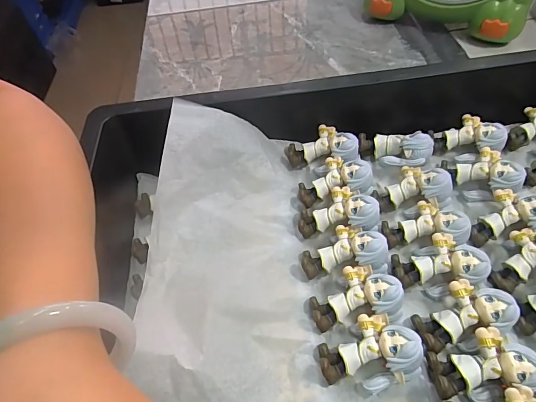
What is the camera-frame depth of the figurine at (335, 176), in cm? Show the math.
Opposite edges: (298, 190), (372, 169)
Physical size across the line of sight ≈ 6.6 cm
Apparent size = √((372 − 298)² + (190 − 169)²) = 77 px
Focal length ≈ 370 px
Distance = focal length × physical size / apparent size = 370 × 6.6 / 77 = 31.7 cm
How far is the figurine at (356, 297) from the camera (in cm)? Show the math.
Opposite edges: (308, 304), (403, 287)
Physical size across the line of sight ≈ 6.7 cm
Apparent size = √((403 − 308)² + (304 − 287)²) = 97 px
Distance = focal length × physical size / apparent size = 370 × 6.7 / 97 = 25.6 cm
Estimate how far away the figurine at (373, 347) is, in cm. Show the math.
Opposite edges: (318, 353), (423, 353)
Physical size across the line of sight ≈ 6.6 cm
Apparent size = 423 − 318 = 105 px
Distance = focal length × physical size / apparent size = 370 × 6.6 / 105 = 23.3 cm
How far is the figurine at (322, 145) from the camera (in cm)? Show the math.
Opposite edges: (284, 150), (358, 138)
Physical size across the line of sight ≈ 6.9 cm
Apparent size = √((358 − 284)² + (150 − 138)²) = 75 px
Distance = focal length × physical size / apparent size = 370 × 6.9 / 75 = 34.0 cm
